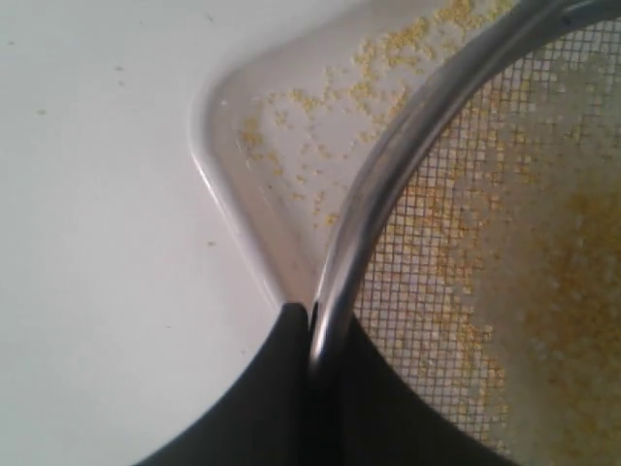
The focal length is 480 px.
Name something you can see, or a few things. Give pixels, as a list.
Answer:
- sieve [388, 185]

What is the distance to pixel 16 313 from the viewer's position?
18.4 cm

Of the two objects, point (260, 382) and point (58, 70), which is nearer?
point (260, 382)

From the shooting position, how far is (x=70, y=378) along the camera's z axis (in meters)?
0.187

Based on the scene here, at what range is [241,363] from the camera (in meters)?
0.190

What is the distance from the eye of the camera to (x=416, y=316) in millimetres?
173

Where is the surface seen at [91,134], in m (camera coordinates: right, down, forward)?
(-0.082, -0.029, 0.182)

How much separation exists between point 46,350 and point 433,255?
0.496ft

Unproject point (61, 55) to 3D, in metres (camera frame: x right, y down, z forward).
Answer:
(-0.092, -0.058, 0.180)

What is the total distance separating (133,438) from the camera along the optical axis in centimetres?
19.0

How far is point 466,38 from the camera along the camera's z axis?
0.185 m

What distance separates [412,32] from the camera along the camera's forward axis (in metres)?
0.183

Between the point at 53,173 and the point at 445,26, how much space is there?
159 millimetres

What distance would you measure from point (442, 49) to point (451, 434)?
6.06 inches

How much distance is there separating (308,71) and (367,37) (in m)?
0.026

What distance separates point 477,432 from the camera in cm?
17.2

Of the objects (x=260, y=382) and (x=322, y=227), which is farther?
(x=322, y=227)
